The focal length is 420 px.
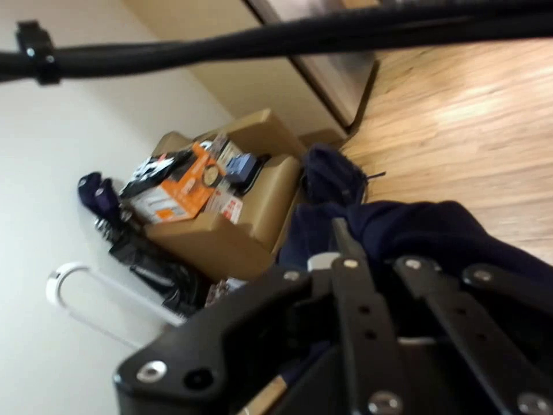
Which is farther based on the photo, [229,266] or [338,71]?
[338,71]

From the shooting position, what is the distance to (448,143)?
7.325 feet

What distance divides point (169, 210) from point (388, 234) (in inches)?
77.93

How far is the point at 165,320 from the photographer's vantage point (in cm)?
203.3

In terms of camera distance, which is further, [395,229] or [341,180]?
[341,180]

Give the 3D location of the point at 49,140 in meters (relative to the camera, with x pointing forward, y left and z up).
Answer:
(2.021, 1.071, 0.318)

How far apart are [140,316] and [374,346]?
2271 mm

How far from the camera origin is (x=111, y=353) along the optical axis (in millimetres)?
2049

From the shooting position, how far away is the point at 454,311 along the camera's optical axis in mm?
97

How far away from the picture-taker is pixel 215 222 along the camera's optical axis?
187.4 cm

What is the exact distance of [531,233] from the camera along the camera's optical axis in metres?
1.647

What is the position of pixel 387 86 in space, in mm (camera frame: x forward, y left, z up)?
(2956, -779, 853)

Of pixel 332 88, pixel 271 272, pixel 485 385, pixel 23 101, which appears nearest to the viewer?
pixel 485 385

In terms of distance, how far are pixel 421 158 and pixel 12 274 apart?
2036 mm

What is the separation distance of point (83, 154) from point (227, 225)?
843 millimetres

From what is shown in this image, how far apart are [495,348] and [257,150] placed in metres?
2.297

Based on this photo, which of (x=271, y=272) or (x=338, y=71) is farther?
(x=338, y=71)

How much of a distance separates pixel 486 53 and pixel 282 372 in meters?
2.916

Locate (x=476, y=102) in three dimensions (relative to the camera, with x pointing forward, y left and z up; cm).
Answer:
(229.9, -109.8, 57.7)

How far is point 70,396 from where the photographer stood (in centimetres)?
188.8

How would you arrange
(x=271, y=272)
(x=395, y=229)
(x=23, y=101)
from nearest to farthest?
(x=271, y=272)
(x=395, y=229)
(x=23, y=101)

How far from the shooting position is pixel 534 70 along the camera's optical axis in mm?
2192

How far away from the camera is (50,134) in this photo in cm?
202.6
